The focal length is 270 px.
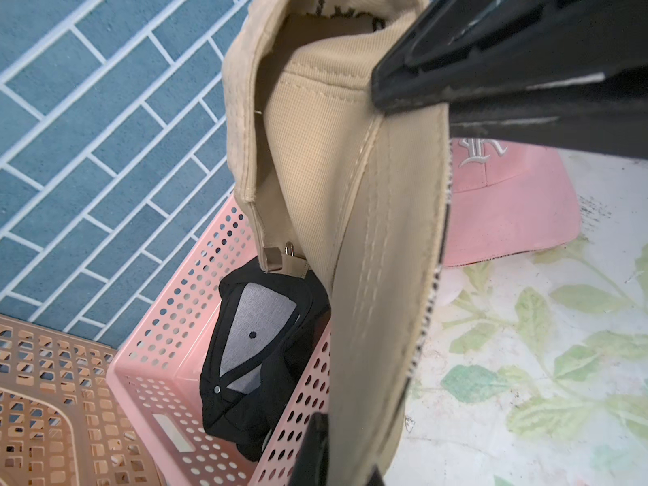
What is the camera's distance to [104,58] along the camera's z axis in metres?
0.339

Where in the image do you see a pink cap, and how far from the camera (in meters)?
[510, 202], 0.279 meters

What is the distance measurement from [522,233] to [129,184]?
49.3 cm

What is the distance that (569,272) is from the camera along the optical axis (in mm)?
243

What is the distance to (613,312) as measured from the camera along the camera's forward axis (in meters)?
0.215

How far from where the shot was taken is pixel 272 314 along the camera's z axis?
0.927 ft

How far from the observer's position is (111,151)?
37.0cm

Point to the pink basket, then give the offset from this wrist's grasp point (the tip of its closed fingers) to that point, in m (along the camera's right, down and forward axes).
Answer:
[157,379], offset (-0.224, 0.113, 0.268)

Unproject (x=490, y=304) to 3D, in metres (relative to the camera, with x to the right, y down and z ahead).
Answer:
(0.164, 0.058, 0.258)

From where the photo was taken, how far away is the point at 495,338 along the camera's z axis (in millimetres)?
241

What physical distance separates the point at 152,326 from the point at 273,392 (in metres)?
0.222

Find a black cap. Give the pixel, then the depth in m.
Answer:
[249,357], 0.267 m

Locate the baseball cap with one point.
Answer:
(358, 211)

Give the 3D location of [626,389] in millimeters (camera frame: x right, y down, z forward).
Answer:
(228, 102, 188)

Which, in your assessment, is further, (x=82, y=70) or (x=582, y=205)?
(x=82, y=70)

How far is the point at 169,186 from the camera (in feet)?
1.409

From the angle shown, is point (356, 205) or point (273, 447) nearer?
point (356, 205)

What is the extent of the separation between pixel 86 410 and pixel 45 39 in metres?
0.378

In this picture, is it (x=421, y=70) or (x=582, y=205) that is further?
(x=582, y=205)

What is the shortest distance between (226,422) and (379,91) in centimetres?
28.1

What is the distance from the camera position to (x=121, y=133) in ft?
1.217
